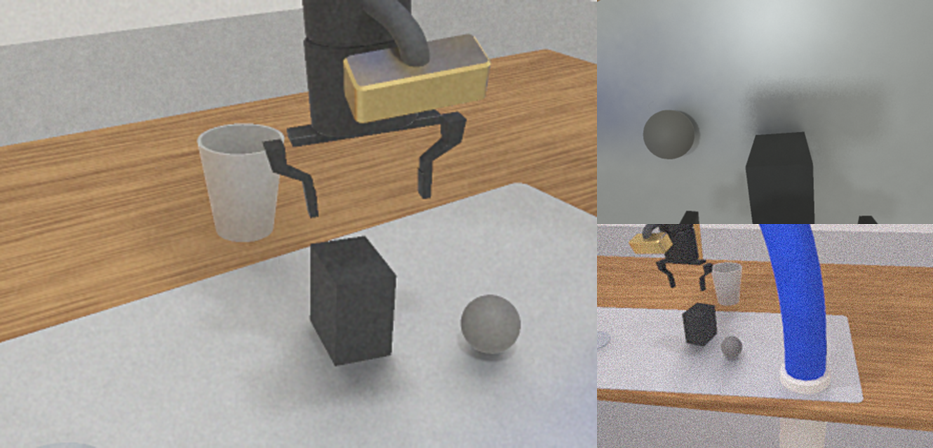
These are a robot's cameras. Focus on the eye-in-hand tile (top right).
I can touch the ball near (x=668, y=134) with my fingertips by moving 7.8 centimetres to the left, 0.7 centimetres up and 9.4 centimetres forward.
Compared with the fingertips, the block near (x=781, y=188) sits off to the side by 0.8 centimetres to the right.
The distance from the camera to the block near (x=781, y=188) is 17.0 centimetres.
